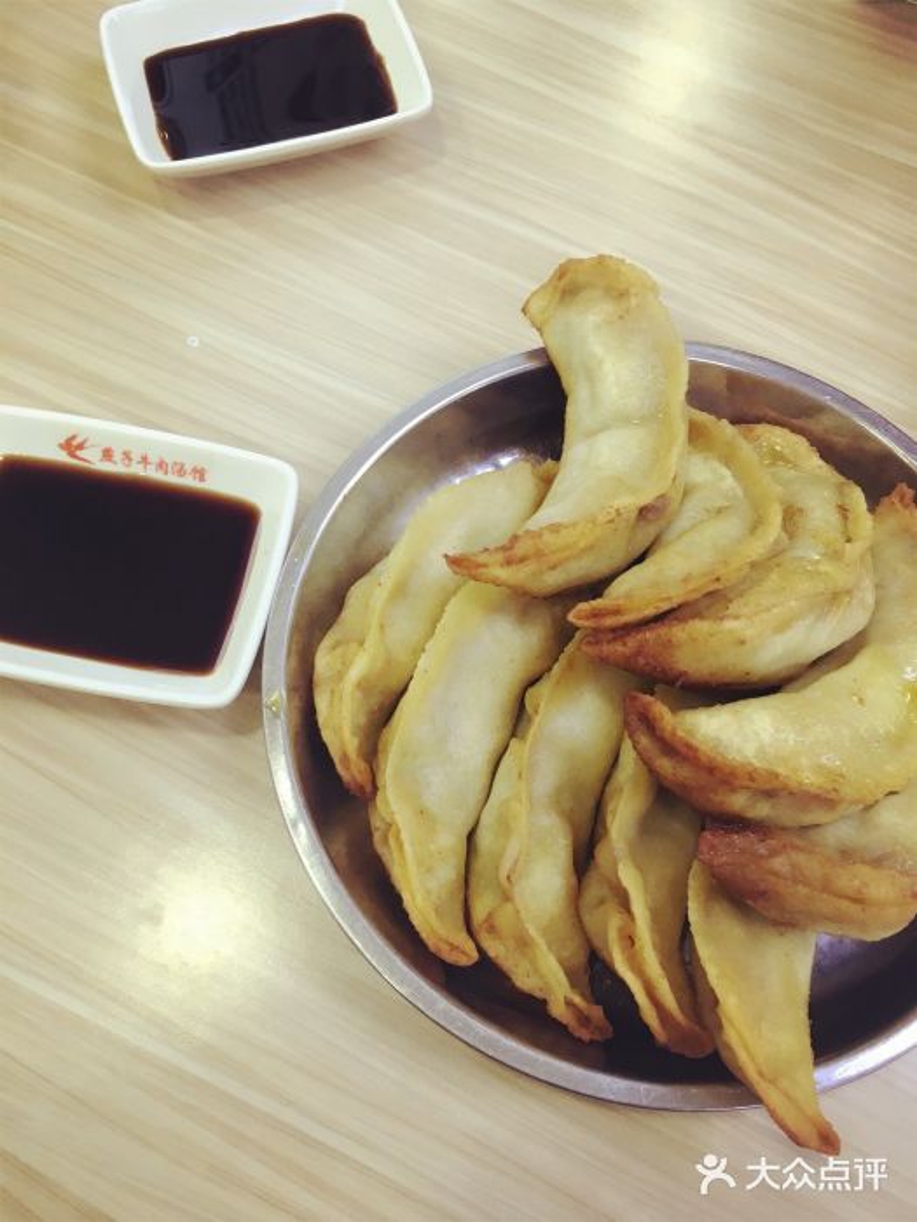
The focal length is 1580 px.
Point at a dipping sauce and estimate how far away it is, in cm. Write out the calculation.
Position in the image: (268, 86)
Edges: (154, 107), (385, 65)
Size in the image = √((385 − 154)² + (107 − 65)²) = 235 px
Real size ≈ 6.8 cm
Depth = focal length × real size / size in the image = 1580 × 6.8 / 235 = 45.7 cm
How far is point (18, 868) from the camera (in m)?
0.36
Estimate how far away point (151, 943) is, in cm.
36.0
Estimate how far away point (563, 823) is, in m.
0.34
